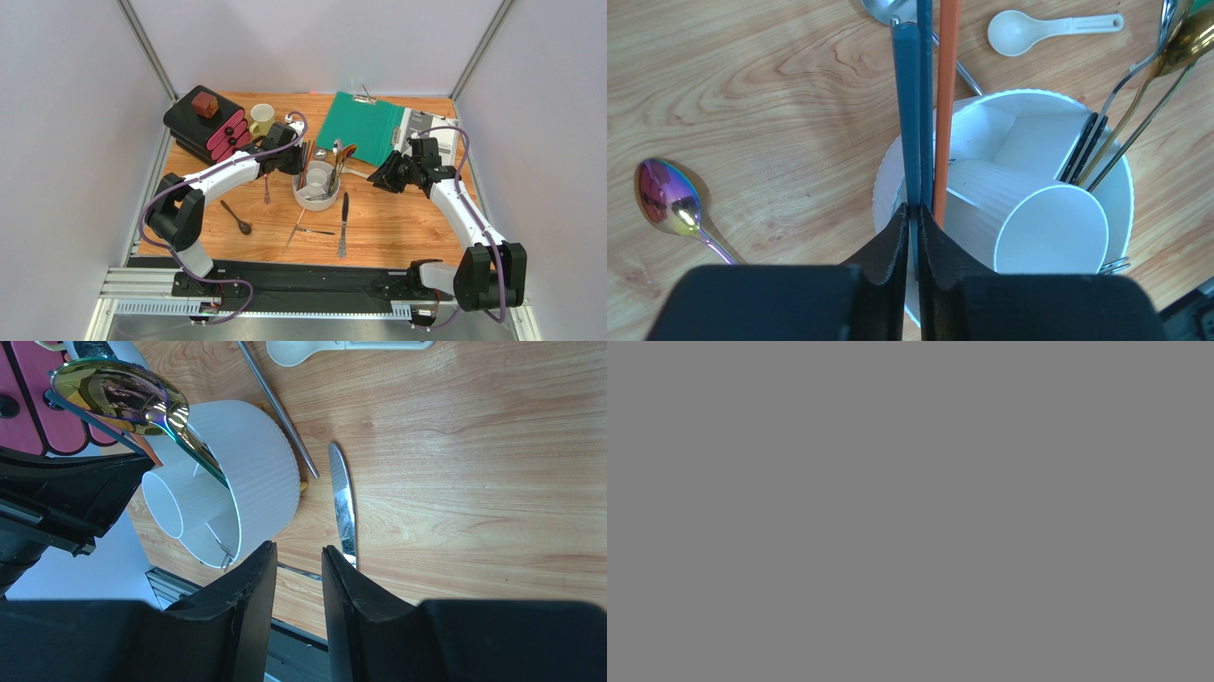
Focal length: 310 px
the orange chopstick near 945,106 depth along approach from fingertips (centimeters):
0.9
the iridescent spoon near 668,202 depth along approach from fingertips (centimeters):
3.0
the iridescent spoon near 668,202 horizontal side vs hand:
left
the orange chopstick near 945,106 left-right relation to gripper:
right
